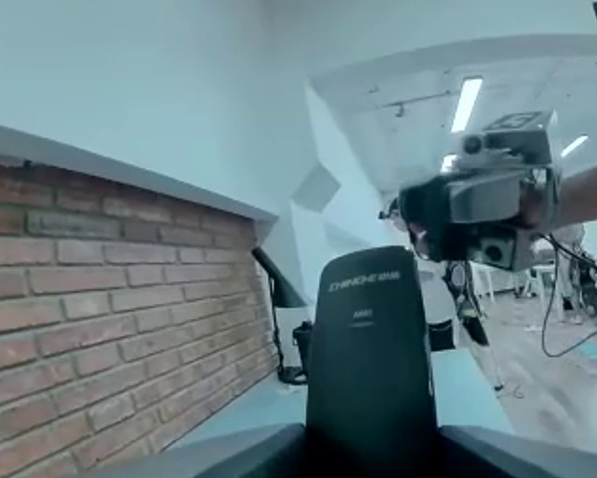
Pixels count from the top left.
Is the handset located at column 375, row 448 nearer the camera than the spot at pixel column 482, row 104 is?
yes
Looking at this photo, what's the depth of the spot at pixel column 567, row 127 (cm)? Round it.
264
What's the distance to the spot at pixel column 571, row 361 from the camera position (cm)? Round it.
148
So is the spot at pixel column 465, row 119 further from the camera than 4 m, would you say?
no
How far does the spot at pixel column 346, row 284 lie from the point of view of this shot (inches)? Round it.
4
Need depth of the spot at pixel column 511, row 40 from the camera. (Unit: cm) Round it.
93
